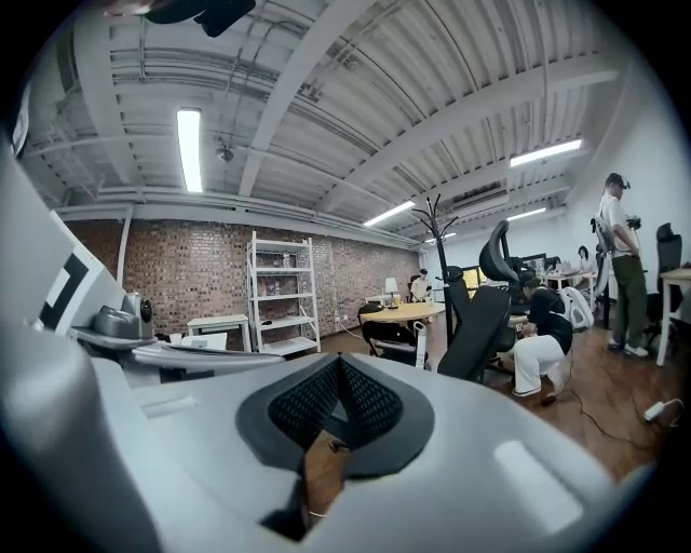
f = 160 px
1. The handle @ (419, 345) vs the spot at pixel (360, 279), which is nearer the lens?
the handle @ (419, 345)
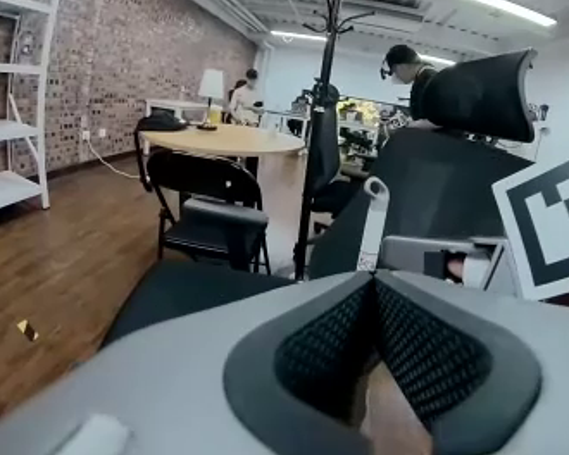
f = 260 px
2. The handle @ (369, 223) vs the spot at pixel (178, 130), which is nearer the lens?
the handle @ (369, 223)
